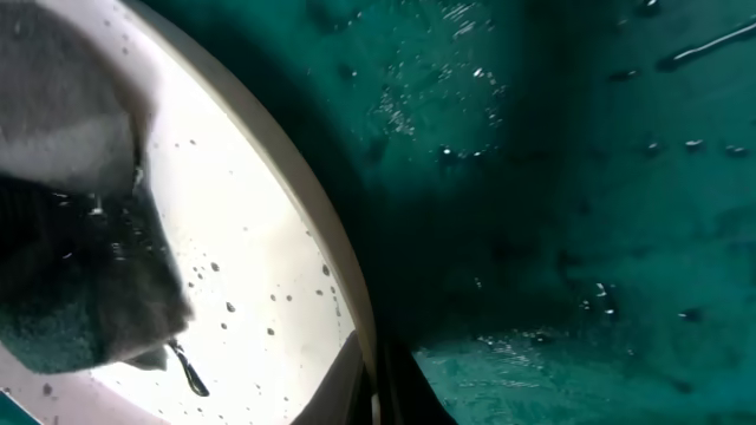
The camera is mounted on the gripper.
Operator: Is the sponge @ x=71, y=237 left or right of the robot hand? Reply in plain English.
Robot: Should be left.
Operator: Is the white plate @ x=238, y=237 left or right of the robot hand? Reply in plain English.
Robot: Should be left.
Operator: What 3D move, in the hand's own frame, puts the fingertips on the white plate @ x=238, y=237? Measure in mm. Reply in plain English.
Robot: Shift 34 millimetres to the left, 25 millimetres up and 13 millimetres forward.
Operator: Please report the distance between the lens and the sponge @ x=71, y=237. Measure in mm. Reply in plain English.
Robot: Maybe 101 millimetres.
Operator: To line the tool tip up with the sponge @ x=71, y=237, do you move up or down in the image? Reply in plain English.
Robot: Should be up.
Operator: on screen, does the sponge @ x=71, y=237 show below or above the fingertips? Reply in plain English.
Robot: The sponge @ x=71, y=237 appears above the fingertips in the photo.
